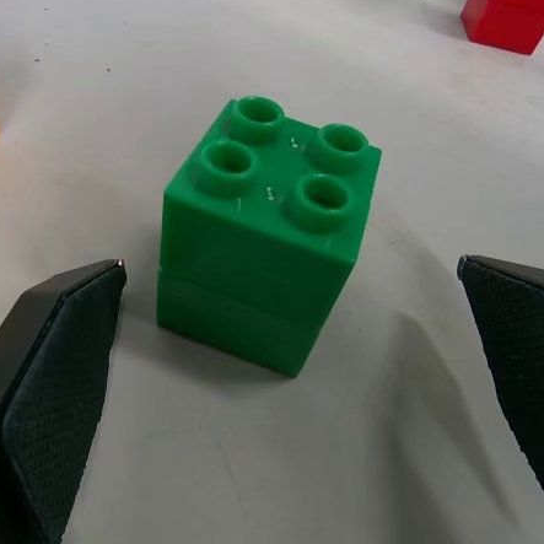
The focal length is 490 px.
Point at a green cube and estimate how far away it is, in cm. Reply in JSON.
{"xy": [269, 231], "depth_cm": 7.6}
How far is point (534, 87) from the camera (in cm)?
21.4
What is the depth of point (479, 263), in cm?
9.6
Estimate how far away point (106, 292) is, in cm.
8.8
